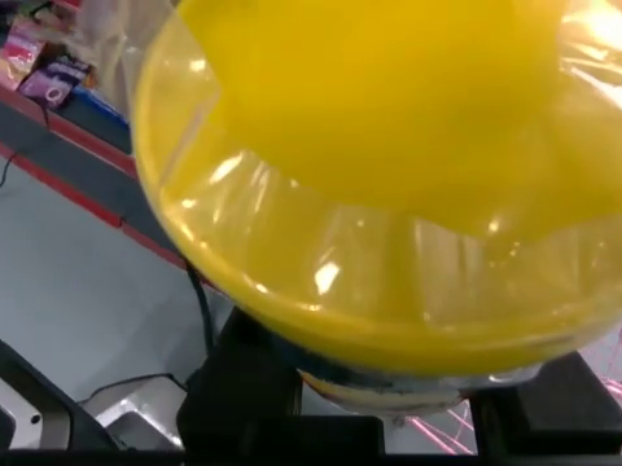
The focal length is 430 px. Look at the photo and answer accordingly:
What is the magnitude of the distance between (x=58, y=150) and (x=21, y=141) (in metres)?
0.100

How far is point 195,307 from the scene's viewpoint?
1209 millimetres

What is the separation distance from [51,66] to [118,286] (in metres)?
0.588

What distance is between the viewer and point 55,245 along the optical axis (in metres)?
1.323

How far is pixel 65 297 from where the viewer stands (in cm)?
124.2

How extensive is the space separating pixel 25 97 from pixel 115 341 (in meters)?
0.626

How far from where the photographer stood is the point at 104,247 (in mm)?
1302

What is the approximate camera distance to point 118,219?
49.43 inches

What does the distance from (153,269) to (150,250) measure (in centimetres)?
5.8

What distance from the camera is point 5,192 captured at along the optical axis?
4.698 ft

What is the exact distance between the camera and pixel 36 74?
94.8 cm

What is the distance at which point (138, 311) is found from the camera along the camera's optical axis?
1.211 m

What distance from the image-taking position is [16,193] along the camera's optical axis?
1.426 m

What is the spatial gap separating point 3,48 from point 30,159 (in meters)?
0.437

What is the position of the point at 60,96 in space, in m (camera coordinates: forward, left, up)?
(0.910, 0.509, 0.279)

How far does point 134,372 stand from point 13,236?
1.946ft

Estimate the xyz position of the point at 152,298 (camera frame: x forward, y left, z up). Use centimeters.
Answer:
(122.5, 43.9, -18.3)

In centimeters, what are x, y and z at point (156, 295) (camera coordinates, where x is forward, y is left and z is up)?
(122.8, 43.0, -17.7)
